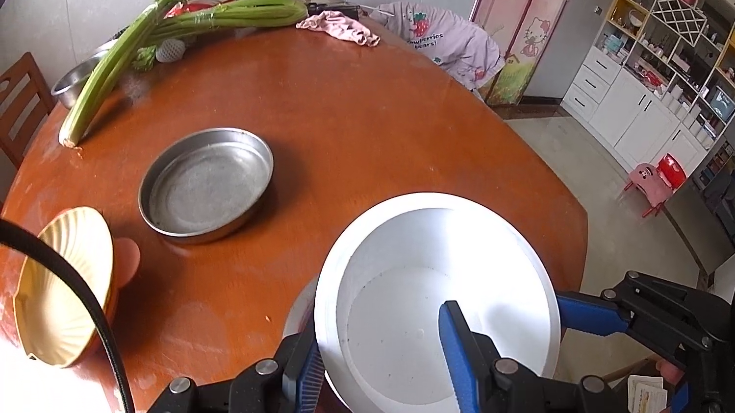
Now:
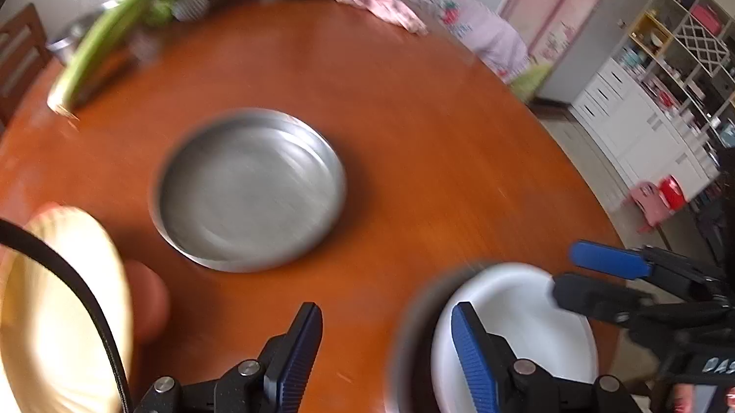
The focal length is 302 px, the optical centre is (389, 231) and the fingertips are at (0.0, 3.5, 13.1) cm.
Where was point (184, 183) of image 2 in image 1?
[163, 187]
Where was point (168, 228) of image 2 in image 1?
[151, 218]
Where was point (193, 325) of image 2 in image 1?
[162, 282]
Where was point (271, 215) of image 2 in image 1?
[223, 201]
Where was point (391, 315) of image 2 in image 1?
[310, 270]
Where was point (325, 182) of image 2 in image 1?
[264, 174]
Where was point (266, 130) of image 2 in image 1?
[225, 143]
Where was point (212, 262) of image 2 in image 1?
[178, 237]
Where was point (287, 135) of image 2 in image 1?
[240, 145]
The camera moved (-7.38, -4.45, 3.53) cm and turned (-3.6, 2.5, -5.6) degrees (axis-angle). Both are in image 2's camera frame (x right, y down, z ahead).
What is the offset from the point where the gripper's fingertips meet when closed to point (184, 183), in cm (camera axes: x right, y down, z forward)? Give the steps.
In image 1: (163, 187)
Lens distortion: too large to triangulate
Estimated depth ≈ 18.9 cm
Right of the camera ≈ -15.5 cm
Down from the camera ≈ -3.6 cm
Offset = (right, down, depth) - fingertips = (-15.5, -3.6, 18.9) - (0.0, 3.5, 13.1) = (-15.5, -7.1, 5.8) cm
Between the fingers? no
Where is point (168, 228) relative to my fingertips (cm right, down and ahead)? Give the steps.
In image 1: (151, 218)
Lens distortion: too large to triangulate
Estimated depth ≈ 15.8 cm
Right of the camera ≈ -14.4 cm
Down from the camera ≈ -0.2 cm
Offset = (right, down, depth) - fingertips = (-14.4, -0.2, 15.8) - (0.0, 3.5, 13.1) = (-14.4, -3.7, 2.7) cm
Between the fingers? no
